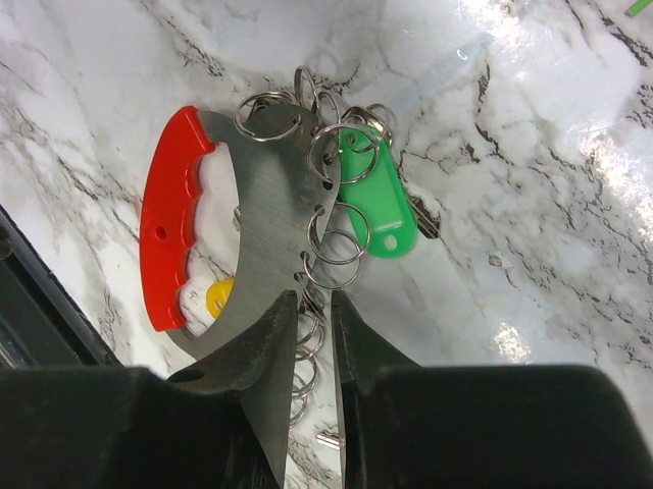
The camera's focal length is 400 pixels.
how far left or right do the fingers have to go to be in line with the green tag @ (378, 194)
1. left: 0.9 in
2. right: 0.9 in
2.
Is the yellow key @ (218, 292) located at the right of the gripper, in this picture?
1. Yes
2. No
2.
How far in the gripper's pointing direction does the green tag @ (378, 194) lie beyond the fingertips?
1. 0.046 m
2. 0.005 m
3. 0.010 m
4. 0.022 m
4.
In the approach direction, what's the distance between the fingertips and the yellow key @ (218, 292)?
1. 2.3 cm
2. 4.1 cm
1.
